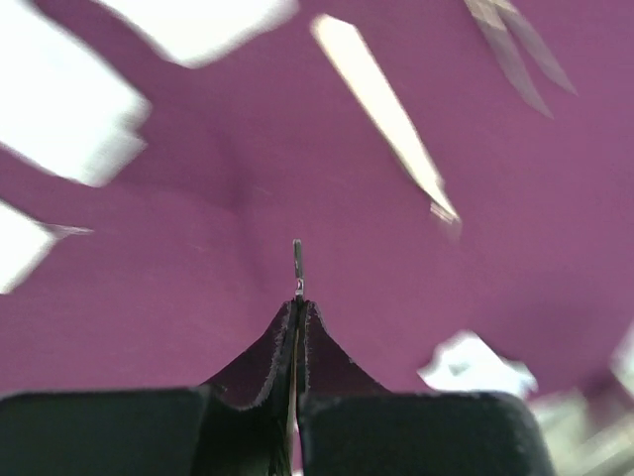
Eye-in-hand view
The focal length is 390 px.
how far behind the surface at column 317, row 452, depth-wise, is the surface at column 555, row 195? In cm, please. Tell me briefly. The surface at column 555, row 195 sits 19.0 cm further back.
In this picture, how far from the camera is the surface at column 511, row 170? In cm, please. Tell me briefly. 20.3 cm from the camera.
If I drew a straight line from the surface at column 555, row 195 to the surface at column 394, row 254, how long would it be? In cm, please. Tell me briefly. 9.9 cm
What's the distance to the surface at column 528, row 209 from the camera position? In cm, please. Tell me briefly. Depth: 22.2 cm.
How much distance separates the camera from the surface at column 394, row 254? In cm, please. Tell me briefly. Around 21.9 cm.
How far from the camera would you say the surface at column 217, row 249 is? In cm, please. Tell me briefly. Its depth is about 19.1 cm.
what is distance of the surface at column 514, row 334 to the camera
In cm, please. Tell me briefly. It's roughly 29.1 cm from the lens.
